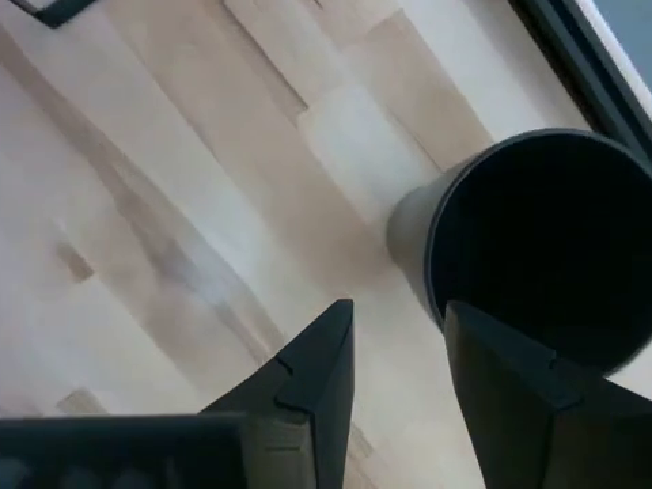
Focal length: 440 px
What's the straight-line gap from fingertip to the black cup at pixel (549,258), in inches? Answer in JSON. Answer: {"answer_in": 4.4}
